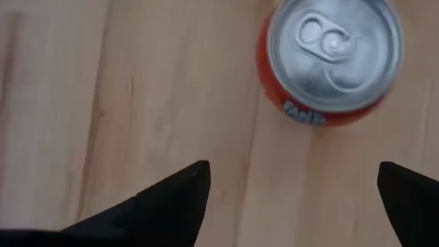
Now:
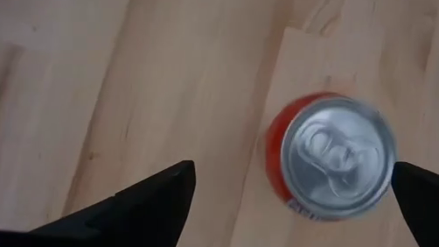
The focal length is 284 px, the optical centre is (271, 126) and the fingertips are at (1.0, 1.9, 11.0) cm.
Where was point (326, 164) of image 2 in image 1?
[320, 53]
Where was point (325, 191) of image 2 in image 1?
[325, 85]
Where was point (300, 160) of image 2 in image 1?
[291, 54]
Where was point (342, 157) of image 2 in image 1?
[336, 42]
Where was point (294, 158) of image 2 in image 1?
[284, 53]
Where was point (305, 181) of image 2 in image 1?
[301, 77]
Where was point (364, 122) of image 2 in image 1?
[358, 2]
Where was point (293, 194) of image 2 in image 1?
[288, 93]
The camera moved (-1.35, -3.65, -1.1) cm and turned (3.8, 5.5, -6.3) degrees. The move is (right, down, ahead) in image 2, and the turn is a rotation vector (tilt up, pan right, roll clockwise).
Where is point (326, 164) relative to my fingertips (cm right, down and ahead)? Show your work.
Same point in image 1: (320, 53)
Lens distortion: small
Without the rotation = (320, 53) rotated by (-3.8, -5.5, 6.3) degrees = (298, 78)
Parallax in y = 78 - 164 = -86 px
Pixels from centre = 78 - 126 = -48 px
Depth = (focal length * move down - pixels from centre * move ahead) / parallax = (284 * (-3.65) - (-48) * (-1.1)) / (-86) = (-1036.6 - 52.8) / (-86) = -1089.4 / (-86) = 12.7 cm
Right of the camera = (x - centre x) * depth / focal length = (326 - 271) * 12.7 / 284 = 2.5 cm
Down from the camera = (y - centre y) * depth / focal length = (164 - 126) * 12.7 / 284 = 1.7 cm
Offset = (right, down, depth) - fingertips = (2.5, 1.7, 12.7) - (1.0, 1.9, 11.0) = (1.5, -0.2, 1.7) cm
Between the fingers? no
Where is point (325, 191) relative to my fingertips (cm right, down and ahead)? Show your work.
Same point in image 1: (325, 85)
Lens distortion: small
Without the rotation = (325, 85) rotated by (-3.8, -5.5, 6.3) degrees = (300, 109)
Parallax in y = 109 - 191 = -82 px
Pixels from centre = 109 - 126 = -17 px
Depth = (focal length * move down - pixels from centre * move ahead) / parallax = (284 * (-3.65) - (-17) * (-1.1)) / (-82) = (-1036.6 - 18.7) / (-82) = -1055.3 / (-82) = 12.9 cm
Right of the camera = (x - centre x) * depth / focal length = (325 - 271) * 12.9 / 284 = 2.5 cm
Down from the camera = (y - centre y) * depth / focal length = (191 - 126) * 12.9 / 284 = 3.0 cm
Offset = (right, down, depth) - fingertips = (2.5, 3.0, 12.9) - (1.0, 1.9, 11.0) = (1.5, 1.1, 1.9) cm
Between the fingers? maybe
